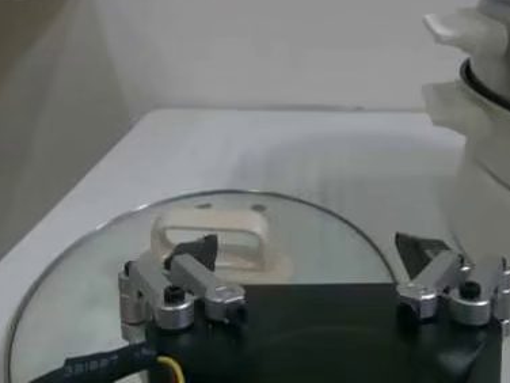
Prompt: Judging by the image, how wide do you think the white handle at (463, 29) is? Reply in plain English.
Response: Around 47 mm, I'd say.

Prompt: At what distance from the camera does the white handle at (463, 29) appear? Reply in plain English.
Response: The white handle at (463, 29) sits about 300 mm away.

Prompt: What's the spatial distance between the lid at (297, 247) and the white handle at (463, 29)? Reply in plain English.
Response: I get 220 mm.

